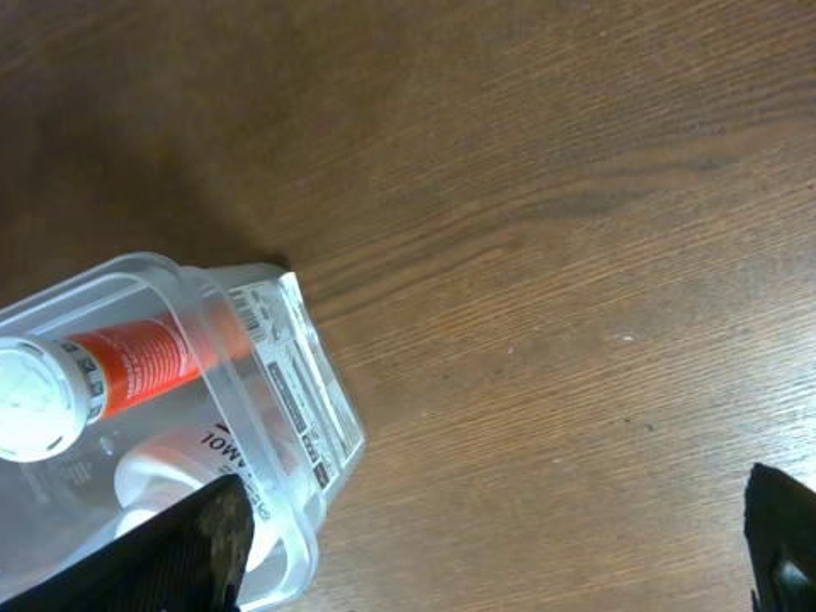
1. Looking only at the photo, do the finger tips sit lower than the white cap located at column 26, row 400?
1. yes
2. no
1
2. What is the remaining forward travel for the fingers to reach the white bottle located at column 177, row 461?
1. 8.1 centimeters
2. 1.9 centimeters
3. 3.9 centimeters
1
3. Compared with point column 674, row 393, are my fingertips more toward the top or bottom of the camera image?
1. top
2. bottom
2
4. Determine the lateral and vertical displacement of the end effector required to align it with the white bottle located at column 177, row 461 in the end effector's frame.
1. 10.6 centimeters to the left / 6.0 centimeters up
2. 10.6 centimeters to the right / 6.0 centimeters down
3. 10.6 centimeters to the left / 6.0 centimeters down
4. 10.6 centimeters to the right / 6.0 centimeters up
3
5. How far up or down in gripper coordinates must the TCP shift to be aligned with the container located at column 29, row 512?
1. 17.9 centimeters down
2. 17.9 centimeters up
1
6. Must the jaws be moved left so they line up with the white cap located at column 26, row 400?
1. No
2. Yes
2
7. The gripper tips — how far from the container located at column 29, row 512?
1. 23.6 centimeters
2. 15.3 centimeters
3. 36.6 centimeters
3
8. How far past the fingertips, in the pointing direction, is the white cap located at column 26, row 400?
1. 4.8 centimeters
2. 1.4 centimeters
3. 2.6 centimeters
1
